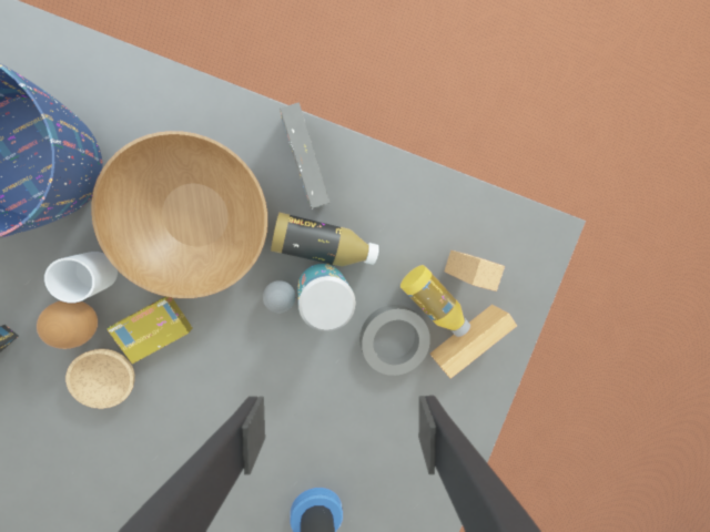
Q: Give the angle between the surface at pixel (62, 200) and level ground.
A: 85 degrees
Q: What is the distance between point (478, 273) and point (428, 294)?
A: 8 centimeters
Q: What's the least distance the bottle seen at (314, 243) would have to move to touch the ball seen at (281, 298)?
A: 4 centimeters
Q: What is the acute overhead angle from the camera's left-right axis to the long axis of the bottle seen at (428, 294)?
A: 46 degrees
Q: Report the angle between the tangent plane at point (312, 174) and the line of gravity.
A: 90 degrees
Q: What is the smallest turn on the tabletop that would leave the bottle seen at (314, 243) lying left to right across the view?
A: 14 degrees
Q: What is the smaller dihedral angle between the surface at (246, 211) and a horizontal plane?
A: 43 degrees
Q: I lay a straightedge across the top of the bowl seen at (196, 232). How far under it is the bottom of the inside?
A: 7 centimeters
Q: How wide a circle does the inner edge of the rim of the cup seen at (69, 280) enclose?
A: 5 centimeters
